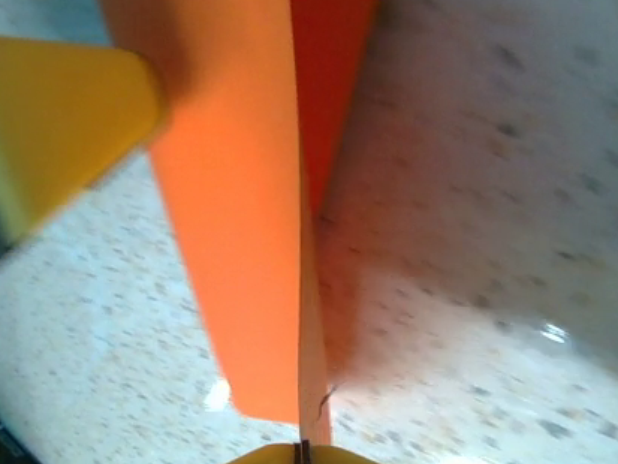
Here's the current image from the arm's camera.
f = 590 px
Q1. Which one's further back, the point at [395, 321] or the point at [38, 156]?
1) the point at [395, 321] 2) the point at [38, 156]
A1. 1

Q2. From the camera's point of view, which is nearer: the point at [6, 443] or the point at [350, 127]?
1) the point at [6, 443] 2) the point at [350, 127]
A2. 2

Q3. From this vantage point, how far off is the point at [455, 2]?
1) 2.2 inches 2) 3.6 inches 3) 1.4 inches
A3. 2

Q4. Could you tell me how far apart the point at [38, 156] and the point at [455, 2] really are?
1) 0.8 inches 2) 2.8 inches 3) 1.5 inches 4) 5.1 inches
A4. 2

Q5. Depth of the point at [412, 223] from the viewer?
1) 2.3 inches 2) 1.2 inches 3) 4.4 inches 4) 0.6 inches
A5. 3

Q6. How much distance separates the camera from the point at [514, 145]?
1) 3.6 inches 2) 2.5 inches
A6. 1

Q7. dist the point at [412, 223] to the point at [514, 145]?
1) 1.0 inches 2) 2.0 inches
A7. 1

